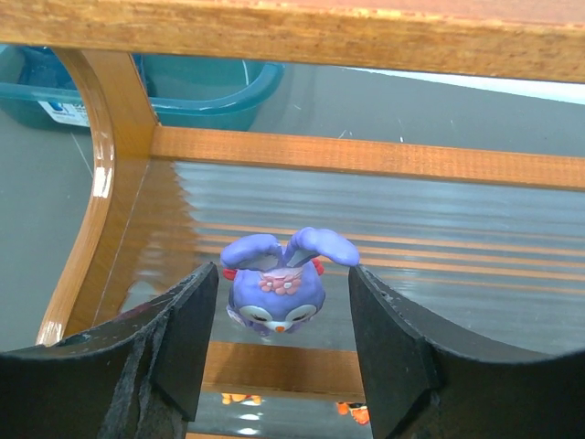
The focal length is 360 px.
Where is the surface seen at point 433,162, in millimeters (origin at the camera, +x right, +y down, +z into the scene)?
(85, -36, 216)

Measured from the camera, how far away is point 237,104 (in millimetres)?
344

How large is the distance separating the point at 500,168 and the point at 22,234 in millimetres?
424

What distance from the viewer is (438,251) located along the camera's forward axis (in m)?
0.20

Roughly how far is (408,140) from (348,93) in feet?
0.34

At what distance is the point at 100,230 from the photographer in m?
0.17

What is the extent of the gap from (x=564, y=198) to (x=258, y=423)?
264mm

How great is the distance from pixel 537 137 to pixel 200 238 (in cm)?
45.1

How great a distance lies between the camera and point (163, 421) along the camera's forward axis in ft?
0.28

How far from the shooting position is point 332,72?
493 millimetres

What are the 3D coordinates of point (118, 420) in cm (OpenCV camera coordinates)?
(-3.2, 3.6, 6.5)

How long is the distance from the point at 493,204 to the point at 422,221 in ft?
0.15

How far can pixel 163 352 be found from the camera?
0.09 meters

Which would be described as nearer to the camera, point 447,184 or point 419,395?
point 419,395

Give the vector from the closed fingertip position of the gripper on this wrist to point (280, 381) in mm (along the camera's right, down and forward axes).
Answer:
(-2, 47, 3)

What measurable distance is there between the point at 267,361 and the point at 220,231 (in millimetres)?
75

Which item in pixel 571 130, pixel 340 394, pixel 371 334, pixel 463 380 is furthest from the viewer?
pixel 571 130

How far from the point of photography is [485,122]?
1.493 ft

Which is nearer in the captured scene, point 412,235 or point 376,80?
point 412,235

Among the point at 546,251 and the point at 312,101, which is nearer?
the point at 546,251

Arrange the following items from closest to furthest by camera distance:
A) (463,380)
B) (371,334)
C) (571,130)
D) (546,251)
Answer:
1. (463,380)
2. (371,334)
3. (546,251)
4. (571,130)

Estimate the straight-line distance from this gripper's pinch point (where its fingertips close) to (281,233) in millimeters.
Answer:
51

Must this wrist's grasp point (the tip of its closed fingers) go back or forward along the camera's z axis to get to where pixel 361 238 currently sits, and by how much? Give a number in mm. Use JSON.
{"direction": "forward", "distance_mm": 50}

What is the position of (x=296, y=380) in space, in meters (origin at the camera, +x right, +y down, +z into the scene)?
(0.002, 0.067, 0.152)

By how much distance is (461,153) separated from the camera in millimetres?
218

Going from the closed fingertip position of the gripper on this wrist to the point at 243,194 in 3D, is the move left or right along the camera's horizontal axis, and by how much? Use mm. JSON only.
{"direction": "left", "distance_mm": 25}

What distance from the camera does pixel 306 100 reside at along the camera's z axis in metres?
0.47
